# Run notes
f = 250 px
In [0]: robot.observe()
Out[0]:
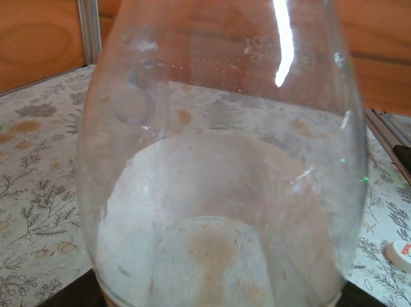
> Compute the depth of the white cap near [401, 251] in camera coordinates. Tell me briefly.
The camera is 24.6 centimetres from the white cap near [401, 251].
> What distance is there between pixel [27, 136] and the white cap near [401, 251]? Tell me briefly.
Straight line: 48.1 centimetres.
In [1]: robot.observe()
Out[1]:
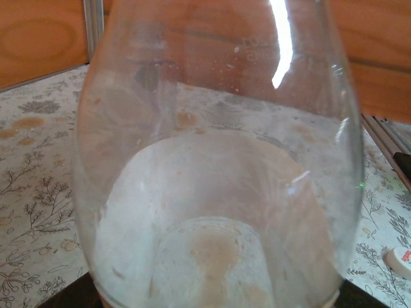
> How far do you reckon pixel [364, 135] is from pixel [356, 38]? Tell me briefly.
Roughly 22.6 centimetres.
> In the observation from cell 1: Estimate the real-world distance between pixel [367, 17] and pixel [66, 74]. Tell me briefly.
It's about 68.9 centimetres.
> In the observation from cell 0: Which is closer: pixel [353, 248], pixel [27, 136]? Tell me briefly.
I'd say pixel [353, 248].
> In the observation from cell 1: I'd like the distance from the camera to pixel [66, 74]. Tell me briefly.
Maybe 57.9 centimetres.
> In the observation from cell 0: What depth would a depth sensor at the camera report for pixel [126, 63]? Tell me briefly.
Close to 25.5 centimetres.
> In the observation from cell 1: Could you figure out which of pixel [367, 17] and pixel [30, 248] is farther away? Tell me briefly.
Pixel [367, 17], I'd say.
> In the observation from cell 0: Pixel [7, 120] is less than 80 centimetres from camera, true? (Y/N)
Y
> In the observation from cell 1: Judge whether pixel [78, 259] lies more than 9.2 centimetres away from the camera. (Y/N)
Y
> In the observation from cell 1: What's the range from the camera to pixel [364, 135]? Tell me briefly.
Somewhere near 52.9 centimetres.
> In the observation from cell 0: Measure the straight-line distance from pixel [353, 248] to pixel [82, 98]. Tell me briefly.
The distance is about 50.2 centimetres.
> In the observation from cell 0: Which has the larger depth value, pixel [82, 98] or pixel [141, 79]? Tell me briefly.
It would be pixel [82, 98].
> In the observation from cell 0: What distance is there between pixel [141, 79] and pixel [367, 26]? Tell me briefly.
About 55.9 centimetres, straight-line.
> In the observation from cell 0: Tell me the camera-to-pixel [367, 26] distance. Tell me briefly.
It's roughly 54.9 centimetres from the lens.
